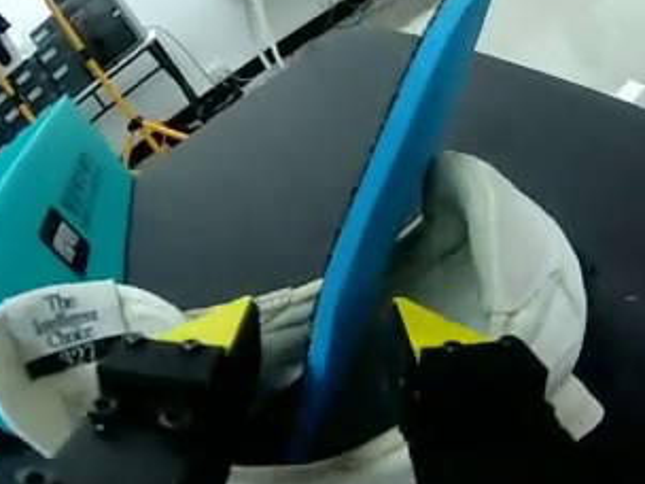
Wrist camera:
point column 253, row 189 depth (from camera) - 41.2 centimeters
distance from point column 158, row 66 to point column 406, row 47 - 274.9 centimeters
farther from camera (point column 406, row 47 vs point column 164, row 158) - Point column 164, row 158
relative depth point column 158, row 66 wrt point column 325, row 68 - 220.4 centimeters
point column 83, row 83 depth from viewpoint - 228.9 centimeters
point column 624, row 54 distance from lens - 130.3 centimeters
